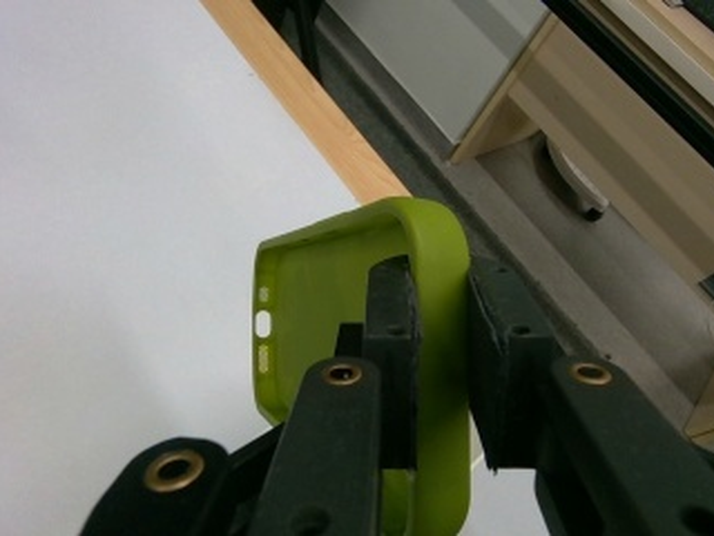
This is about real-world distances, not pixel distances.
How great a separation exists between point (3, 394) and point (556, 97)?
1440 millimetres

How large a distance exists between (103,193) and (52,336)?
0.439 ft

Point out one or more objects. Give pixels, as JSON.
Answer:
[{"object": "lime-green phone case", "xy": [355, 293]}]

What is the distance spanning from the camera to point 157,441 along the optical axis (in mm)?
335

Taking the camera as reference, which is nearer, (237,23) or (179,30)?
(179,30)

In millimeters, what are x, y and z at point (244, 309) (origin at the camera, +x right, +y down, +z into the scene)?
(-92, 34, 412)

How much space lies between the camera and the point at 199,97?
0.532 m

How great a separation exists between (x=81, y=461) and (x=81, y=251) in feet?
0.521

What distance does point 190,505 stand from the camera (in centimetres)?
5.2

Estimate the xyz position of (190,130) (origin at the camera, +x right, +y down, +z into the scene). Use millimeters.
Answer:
(-165, -138, 500)

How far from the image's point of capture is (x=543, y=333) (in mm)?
72

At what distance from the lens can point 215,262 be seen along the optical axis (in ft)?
1.399

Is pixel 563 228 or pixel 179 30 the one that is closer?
pixel 179 30

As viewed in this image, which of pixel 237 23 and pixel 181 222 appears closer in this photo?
pixel 181 222

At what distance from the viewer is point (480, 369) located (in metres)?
0.084

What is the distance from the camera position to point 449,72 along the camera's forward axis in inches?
61.67

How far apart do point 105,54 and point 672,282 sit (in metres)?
2.030

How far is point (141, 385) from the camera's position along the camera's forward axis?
351 millimetres
